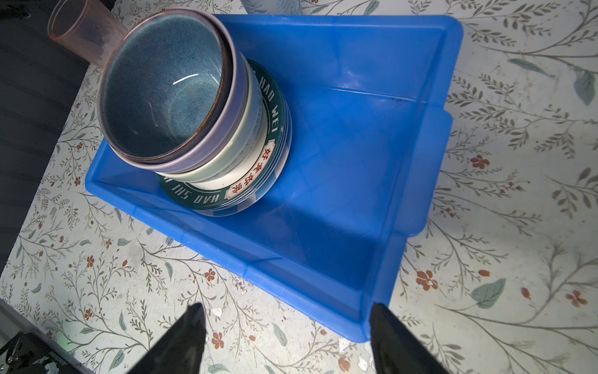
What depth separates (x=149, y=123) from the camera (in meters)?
0.25

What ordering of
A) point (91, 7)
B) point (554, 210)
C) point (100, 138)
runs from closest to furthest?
point (554, 210), point (91, 7), point (100, 138)

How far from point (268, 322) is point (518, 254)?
0.26m

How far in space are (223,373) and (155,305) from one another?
0.440 feet

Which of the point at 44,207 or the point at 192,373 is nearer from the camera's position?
the point at 192,373

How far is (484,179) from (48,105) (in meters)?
0.83

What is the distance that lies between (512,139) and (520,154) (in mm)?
16

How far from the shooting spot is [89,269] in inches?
14.54

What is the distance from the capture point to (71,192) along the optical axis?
1.404ft

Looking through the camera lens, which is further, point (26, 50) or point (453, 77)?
point (26, 50)

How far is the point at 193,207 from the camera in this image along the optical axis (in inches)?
10.76

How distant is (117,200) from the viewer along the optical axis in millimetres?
247

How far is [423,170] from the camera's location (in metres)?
0.17

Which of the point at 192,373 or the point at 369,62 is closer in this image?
the point at 192,373

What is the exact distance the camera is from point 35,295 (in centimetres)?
39.3

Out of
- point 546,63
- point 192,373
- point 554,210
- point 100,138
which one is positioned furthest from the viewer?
point 100,138

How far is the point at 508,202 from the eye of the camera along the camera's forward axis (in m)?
0.23

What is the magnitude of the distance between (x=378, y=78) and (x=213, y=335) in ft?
1.15

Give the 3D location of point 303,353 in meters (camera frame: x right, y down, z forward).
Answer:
(0.005, 0.171, 0.250)

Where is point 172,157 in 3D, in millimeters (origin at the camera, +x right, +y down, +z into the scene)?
(-111, -24, 194)

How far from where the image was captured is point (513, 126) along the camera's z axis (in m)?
0.24

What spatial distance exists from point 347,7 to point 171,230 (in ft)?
1.21

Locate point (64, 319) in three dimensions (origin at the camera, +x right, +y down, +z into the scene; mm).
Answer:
(-390, 207, 360)
